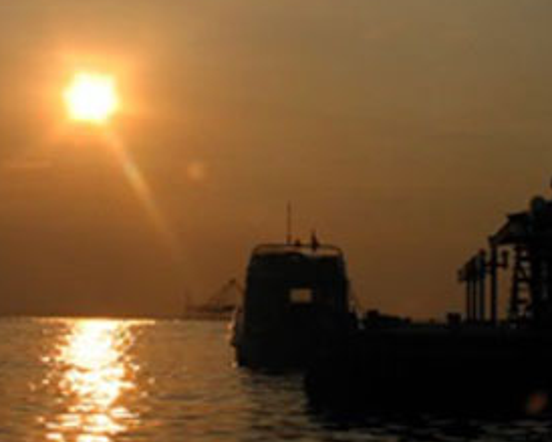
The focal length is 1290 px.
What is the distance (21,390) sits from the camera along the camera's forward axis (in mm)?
64065

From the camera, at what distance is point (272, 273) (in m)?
60.7

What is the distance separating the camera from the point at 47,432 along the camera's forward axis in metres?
37.5

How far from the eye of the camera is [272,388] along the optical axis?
54.1 metres

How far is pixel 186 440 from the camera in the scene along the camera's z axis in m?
33.1

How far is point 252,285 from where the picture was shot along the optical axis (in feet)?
201
